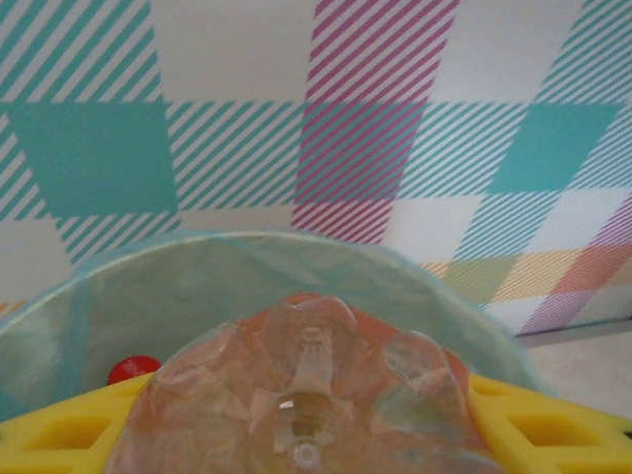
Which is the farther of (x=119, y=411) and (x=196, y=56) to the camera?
(x=196, y=56)

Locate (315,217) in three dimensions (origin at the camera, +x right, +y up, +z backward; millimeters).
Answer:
(-1, 16, -338)

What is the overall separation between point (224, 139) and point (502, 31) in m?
0.192

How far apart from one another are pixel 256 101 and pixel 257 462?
0.757 ft

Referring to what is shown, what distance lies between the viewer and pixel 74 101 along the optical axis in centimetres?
22.9

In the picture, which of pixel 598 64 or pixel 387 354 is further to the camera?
pixel 598 64

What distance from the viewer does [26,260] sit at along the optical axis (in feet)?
0.986

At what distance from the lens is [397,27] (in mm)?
243

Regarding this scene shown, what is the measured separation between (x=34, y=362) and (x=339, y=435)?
0.175 m

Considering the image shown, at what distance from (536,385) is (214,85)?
232mm

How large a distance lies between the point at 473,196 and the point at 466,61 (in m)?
0.132

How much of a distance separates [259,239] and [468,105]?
0.602 feet

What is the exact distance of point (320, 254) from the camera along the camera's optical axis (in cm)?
23.4

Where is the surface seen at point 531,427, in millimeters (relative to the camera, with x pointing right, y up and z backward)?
(37, -33, -70)

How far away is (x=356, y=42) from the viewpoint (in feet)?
0.800

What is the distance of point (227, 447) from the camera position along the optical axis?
0.061 metres

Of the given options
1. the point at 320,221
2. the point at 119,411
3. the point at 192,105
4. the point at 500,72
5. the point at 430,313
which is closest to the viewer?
the point at 119,411

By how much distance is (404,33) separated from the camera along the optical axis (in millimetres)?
246

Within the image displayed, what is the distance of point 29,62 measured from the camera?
21.0 cm

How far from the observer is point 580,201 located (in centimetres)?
40.7

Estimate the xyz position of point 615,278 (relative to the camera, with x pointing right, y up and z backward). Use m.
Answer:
(0.397, -0.055, -0.541)

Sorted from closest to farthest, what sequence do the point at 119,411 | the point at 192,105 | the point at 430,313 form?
the point at 119,411
the point at 430,313
the point at 192,105

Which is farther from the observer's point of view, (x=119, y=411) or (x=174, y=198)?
(x=174, y=198)
